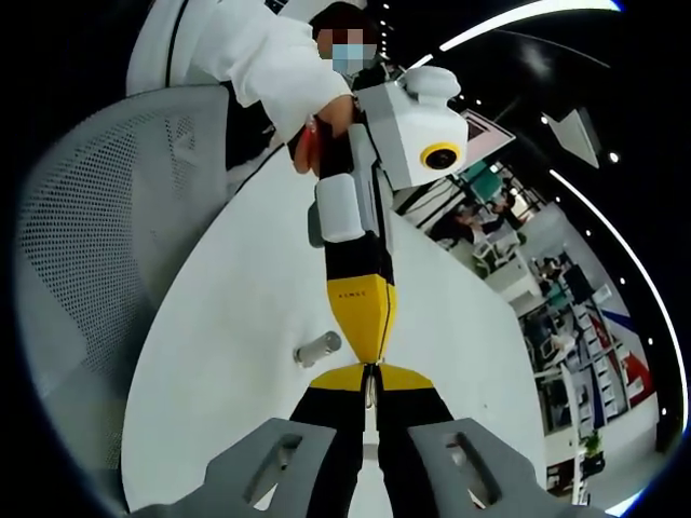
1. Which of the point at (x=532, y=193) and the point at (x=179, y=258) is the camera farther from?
the point at (x=532, y=193)
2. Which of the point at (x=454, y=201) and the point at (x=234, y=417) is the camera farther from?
the point at (x=454, y=201)
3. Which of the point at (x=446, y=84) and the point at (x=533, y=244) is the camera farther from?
the point at (x=533, y=244)
